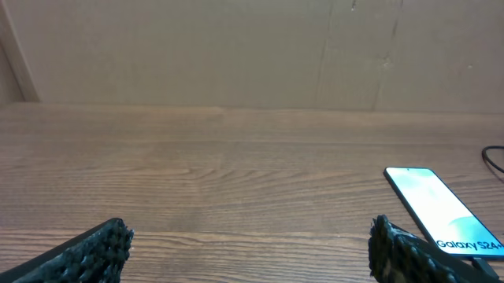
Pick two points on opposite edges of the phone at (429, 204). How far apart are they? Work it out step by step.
Physical size ~ 15.5 cm
Opposite edges: (395, 167), (479, 257)
Apparent size = sqrt((479 - 395)**2 + (257 - 167)**2) = 123 px
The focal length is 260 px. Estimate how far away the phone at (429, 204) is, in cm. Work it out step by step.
Depth = focal length * physical size / apparent size = 260 * 15.5 / 123 = 32.8 cm
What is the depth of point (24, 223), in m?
0.30
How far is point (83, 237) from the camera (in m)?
0.07
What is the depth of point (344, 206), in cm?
34.2
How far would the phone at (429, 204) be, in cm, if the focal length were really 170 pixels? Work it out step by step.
Depth = focal length * physical size / apparent size = 170 * 15.5 / 123 = 21.4 cm
